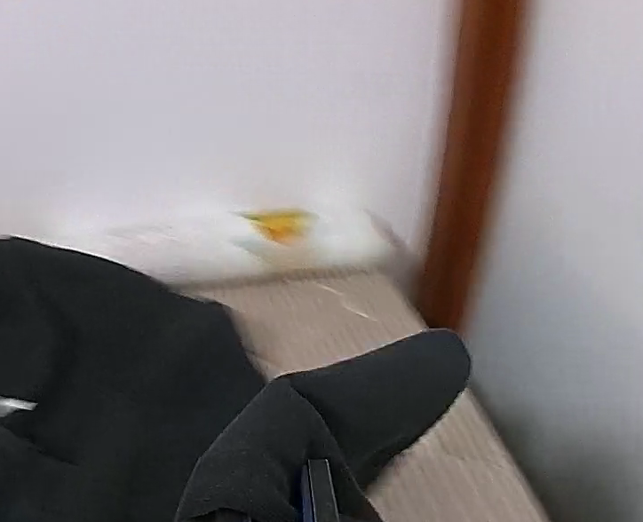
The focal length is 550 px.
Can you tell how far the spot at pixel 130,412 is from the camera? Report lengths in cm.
31.4
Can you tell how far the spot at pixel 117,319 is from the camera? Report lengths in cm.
37.9
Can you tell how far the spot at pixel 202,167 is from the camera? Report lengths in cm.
47.5
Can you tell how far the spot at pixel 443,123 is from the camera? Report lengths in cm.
52.3
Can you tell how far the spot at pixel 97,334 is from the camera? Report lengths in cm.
36.6
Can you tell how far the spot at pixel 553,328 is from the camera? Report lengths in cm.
46.3
